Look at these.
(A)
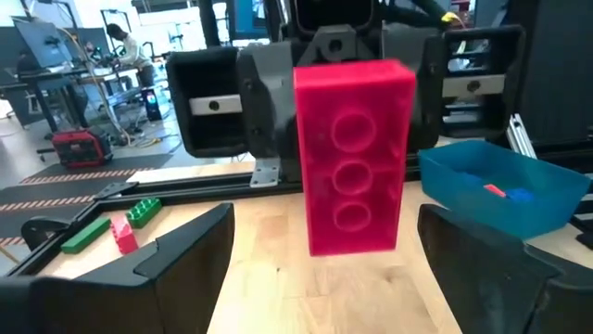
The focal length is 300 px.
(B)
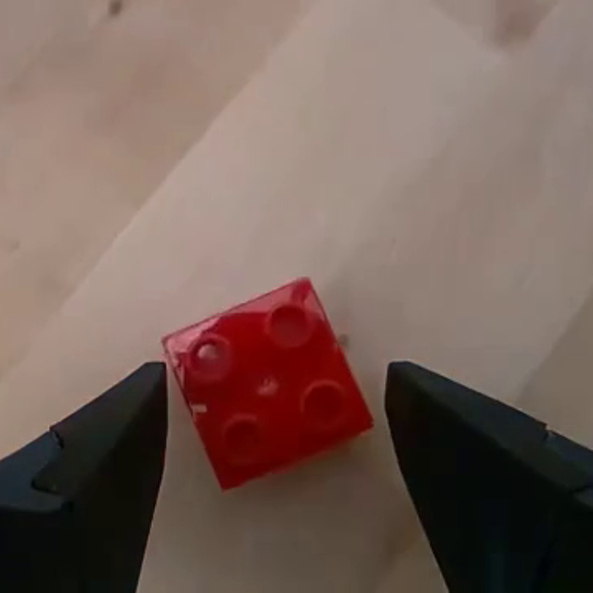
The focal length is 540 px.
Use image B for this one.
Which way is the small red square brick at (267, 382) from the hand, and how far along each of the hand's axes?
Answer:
0.2 cm to the left, 0.8 cm up and 0.9 cm back in the hand's frame.
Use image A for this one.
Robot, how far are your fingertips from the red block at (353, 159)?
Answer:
Around 3.4 cm to the red block at (353, 159).
